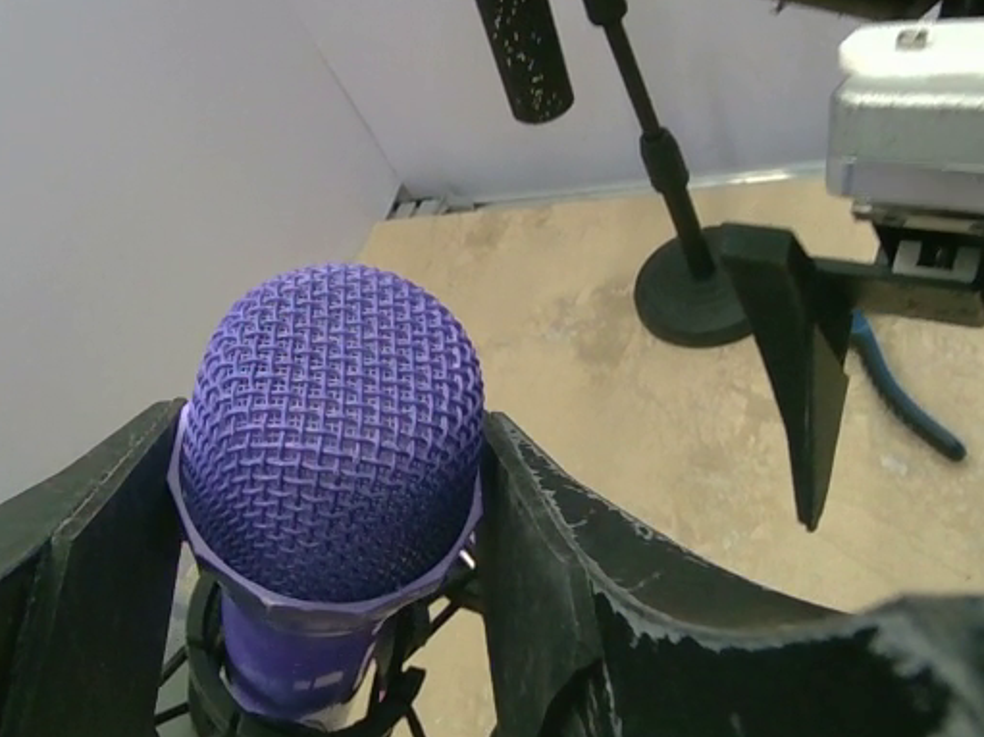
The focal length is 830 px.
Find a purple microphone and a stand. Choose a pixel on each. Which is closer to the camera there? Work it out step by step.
Purple microphone: pixel (326, 455), depth: about 11.2 cm
Stand: pixel (690, 310), depth: about 59.6 cm
Depths: 11.2 < 59.6
Closer to the camera: purple microphone
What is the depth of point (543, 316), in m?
0.685
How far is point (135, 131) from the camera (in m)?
0.669
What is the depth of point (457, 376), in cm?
12.2
